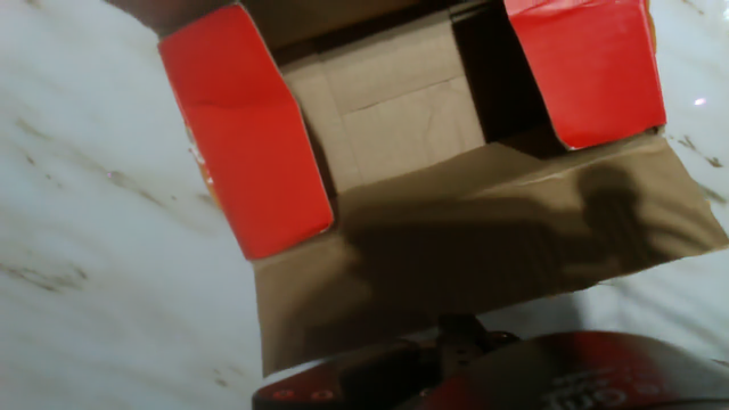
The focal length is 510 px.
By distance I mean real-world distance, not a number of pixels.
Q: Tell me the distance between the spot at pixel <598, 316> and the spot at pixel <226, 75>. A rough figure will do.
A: The vector from the spot at pixel <598, 316> to the spot at pixel <226, 75> has a length of 352 mm.
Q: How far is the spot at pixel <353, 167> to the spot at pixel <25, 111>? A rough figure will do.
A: The spot at pixel <353, 167> and the spot at pixel <25, 111> are 251 mm apart.
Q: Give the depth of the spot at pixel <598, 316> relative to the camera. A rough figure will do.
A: Seen from the camera, the spot at pixel <598, 316> lies at a depth of 428 mm.
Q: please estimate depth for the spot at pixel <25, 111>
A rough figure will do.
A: The spot at pixel <25, 111> is at a depth of 390 mm.
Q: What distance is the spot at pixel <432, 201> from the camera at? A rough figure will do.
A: From where the picture was taken, the spot at pixel <432, 201> is about 272 mm away.
